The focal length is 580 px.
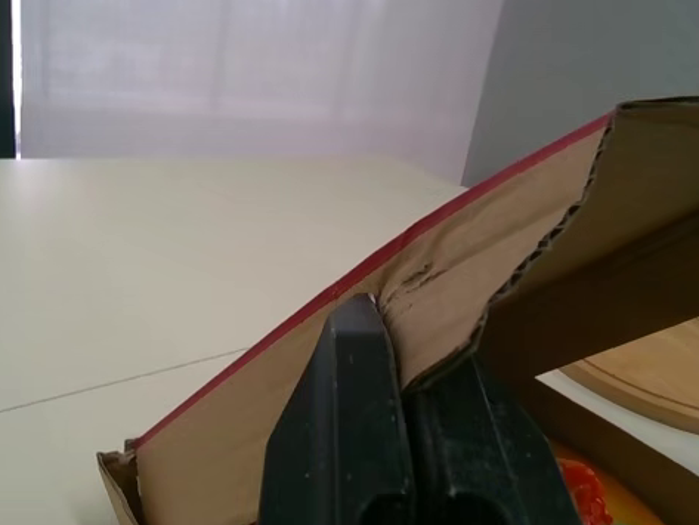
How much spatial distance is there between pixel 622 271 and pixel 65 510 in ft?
0.69

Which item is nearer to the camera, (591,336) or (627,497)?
(591,336)

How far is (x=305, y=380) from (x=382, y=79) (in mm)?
930

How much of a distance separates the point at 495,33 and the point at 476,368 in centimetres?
103.0

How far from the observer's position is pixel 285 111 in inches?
35.02

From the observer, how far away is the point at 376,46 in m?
0.92

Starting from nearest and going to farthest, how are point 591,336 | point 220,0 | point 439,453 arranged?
1. point 439,453
2. point 591,336
3. point 220,0

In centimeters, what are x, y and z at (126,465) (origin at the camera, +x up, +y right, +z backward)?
(-6.9, -7.6, -19.6)

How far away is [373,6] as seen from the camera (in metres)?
0.89

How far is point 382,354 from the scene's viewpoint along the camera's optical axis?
7.2 cm

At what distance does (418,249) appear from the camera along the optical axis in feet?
0.32

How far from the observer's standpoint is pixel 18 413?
265 mm

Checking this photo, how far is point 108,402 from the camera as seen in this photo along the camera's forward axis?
0.929 ft

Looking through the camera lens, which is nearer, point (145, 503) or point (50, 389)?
point (145, 503)

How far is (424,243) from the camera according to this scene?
0.316 feet

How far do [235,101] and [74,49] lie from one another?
0.23m

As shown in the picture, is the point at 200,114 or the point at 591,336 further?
the point at 200,114

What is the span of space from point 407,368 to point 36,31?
77.3 cm

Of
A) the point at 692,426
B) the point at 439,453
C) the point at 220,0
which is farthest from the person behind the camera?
the point at 220,0

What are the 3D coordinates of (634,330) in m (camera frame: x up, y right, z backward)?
(-0.019, 0.080, -0.166)

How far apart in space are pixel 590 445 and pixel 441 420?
0.777 ft

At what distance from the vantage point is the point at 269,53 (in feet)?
2.78

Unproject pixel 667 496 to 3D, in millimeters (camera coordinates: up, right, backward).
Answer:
(-98, 133, -248)
